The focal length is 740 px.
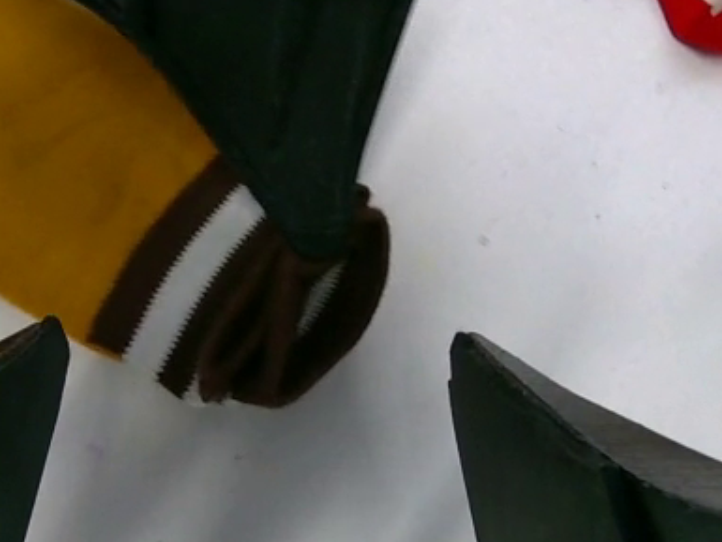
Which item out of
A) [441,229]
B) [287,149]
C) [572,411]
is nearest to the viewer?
[572,411]

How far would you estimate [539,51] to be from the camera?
265 millimetres

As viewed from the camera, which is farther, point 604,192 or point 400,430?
point 604,192

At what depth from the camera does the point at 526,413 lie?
10.6 centimetres

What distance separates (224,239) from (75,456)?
2.81 inches

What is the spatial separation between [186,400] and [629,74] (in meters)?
0.197

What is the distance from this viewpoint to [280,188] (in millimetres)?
178

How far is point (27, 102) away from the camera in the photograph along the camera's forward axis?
195mm

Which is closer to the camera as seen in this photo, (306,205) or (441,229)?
(306,205)

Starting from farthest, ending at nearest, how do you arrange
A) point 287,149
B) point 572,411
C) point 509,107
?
point 509,107, point 287,149, point 572,411

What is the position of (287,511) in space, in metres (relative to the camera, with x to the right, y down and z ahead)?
(-0.020, 0.065, 0.198)

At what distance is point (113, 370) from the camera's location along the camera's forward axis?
191 millimetres

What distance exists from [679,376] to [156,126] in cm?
18.5

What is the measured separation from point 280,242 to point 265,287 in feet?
0.043

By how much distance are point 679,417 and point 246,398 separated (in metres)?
0.143

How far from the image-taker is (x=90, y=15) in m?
0.204

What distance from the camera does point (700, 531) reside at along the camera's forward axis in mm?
63

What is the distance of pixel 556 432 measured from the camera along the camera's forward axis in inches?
3.81

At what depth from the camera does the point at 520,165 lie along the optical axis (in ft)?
0.821

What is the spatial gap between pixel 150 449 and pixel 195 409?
0.051 ft

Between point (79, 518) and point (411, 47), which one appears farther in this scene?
point (411, 47)

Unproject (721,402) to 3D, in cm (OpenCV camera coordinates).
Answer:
(11.8, 4.3, 25.5)

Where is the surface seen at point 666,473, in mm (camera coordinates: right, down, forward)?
(33, 22, 84)
